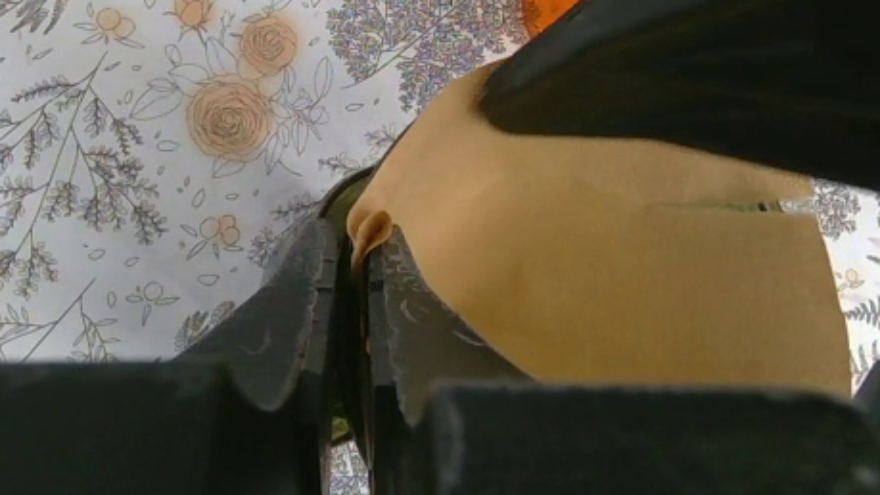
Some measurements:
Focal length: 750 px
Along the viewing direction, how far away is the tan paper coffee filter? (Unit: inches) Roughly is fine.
6 inches
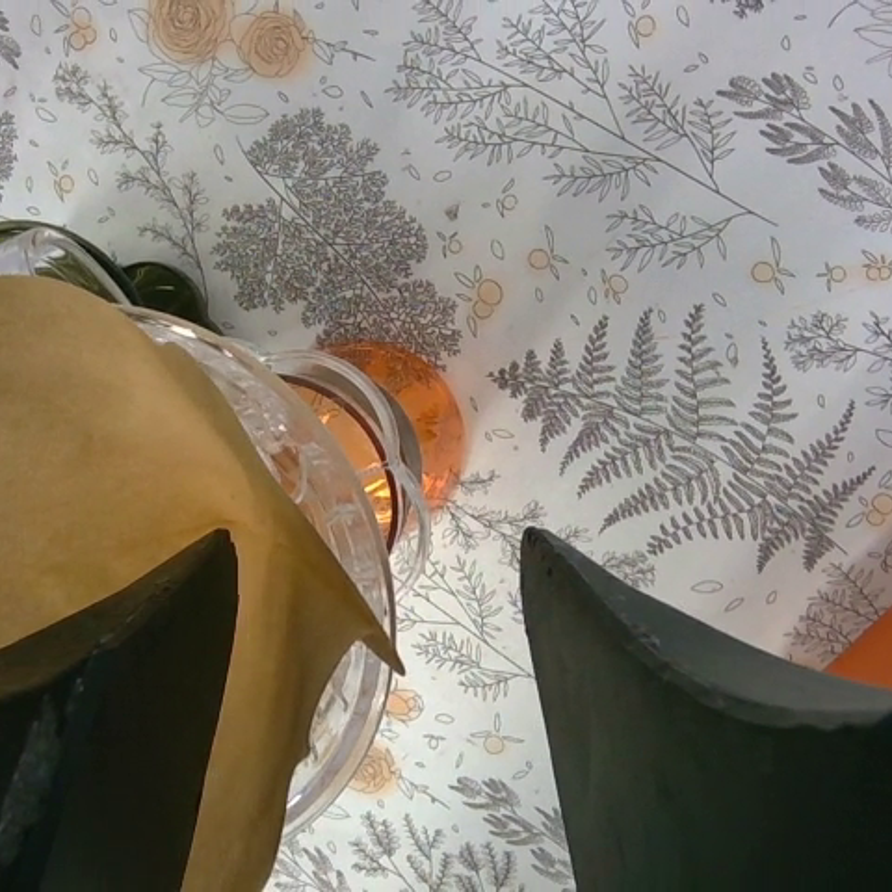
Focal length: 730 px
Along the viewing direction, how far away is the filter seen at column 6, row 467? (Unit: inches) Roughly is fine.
6 inches
